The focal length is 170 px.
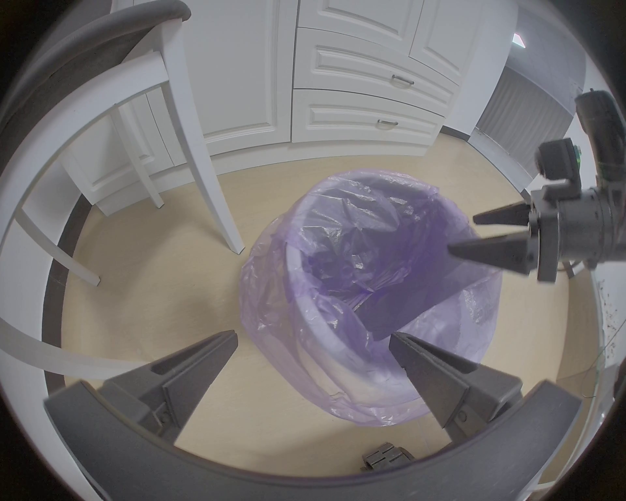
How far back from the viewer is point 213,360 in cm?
6.7

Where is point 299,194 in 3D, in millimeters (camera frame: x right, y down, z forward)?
(-40, -176, 510)

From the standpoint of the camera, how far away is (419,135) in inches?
25.61

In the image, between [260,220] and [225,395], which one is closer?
[225,395]

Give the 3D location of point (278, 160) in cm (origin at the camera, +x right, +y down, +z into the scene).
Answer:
(-13.0, -34.2, 58.6)

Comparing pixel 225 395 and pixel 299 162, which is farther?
pixel 299 162

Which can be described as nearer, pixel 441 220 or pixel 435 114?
pixel 441 220

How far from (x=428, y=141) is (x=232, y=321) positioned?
1.150 m

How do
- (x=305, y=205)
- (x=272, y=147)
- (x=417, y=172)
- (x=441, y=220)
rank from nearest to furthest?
(x=305, y=205), (x=441, y=220), (x=272, y=147), (x=417, y=172)

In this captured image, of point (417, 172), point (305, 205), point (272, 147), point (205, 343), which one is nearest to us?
point (205, 343)

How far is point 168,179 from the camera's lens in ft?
1.473

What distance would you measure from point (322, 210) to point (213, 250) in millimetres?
335

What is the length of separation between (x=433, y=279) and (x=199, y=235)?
1.688ft

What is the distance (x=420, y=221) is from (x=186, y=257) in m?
0.494

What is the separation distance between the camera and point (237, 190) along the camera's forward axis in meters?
0.499

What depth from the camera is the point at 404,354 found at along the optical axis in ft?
0.238

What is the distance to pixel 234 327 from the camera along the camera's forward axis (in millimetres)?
300

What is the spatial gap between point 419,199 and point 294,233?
0.580 ft

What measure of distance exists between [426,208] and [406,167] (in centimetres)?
66.4

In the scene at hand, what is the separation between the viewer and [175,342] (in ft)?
0.859

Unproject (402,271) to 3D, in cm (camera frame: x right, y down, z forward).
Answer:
(14.2, 3.3, 24.7)

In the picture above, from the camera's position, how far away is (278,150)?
0.548m

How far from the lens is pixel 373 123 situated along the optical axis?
0.542 metres
